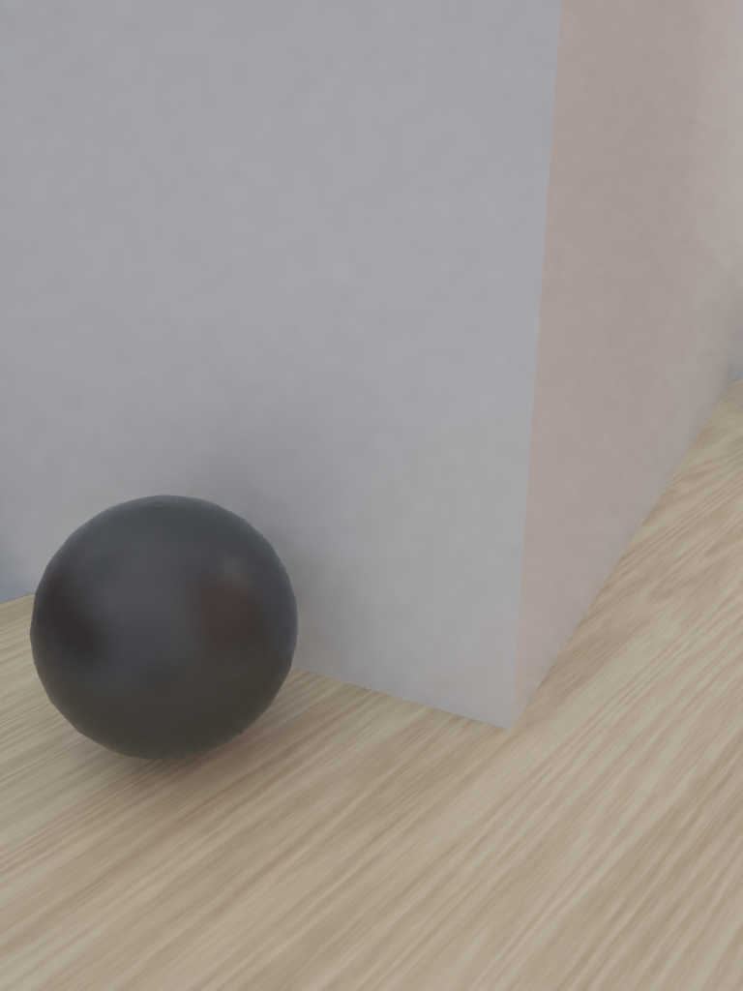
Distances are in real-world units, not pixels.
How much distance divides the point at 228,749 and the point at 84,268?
12.0 centimetres

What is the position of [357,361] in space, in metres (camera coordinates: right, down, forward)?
(-0.003, -0.029, 0.213)

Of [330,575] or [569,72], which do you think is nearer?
[569,72]

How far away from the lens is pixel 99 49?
216 millimetres

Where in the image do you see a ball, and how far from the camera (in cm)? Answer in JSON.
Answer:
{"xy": [163, 627], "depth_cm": 18.7}

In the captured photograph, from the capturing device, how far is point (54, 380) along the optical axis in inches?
10.08

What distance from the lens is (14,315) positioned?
10.02 inches

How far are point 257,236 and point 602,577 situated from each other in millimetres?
146

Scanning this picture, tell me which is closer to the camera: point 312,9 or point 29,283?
point 312,9

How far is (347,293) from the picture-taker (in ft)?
0.683

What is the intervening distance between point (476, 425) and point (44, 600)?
3.73 inches

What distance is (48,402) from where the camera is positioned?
259 mm

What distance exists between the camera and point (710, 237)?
14.27 inches

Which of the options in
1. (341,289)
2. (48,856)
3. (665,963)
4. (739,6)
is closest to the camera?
(665,963)

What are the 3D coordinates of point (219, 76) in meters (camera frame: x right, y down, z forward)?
(-0.032, -0.087, 0.205)

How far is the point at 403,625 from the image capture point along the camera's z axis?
0.756 ft

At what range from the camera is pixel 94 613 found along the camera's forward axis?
18.8 cm

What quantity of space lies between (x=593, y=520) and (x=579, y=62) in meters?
0.122
